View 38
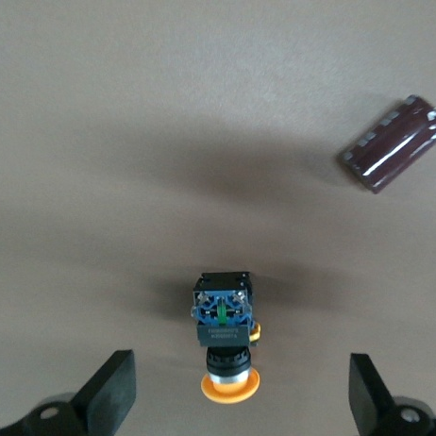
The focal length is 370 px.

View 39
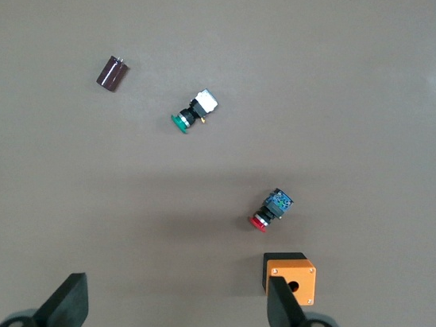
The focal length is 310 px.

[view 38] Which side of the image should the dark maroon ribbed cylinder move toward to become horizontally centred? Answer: left
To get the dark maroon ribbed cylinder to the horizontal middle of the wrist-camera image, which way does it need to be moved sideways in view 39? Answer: right
